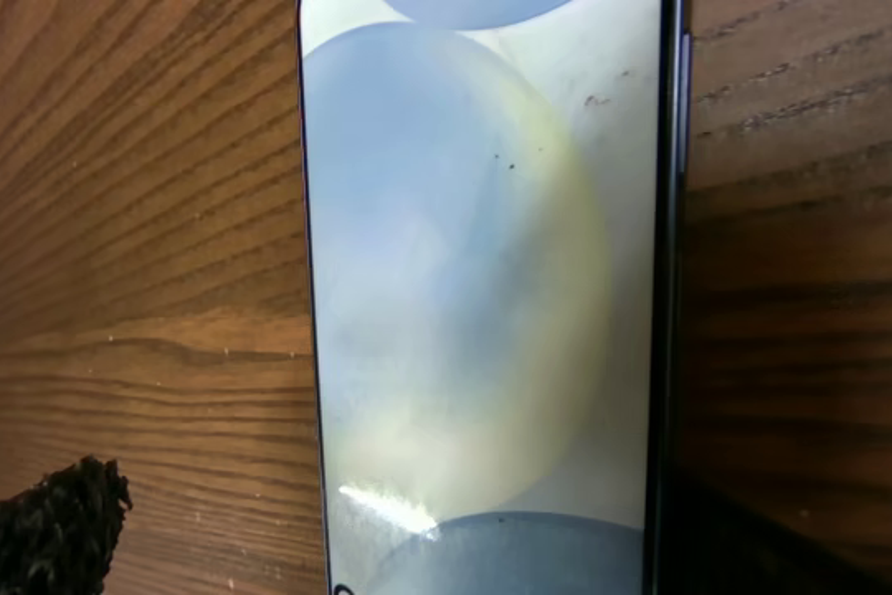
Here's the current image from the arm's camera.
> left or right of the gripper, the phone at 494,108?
Right.
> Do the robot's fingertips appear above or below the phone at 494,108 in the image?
Below.
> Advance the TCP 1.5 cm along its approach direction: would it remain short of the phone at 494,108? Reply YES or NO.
YES.
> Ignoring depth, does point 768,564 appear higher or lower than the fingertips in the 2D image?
Lower.
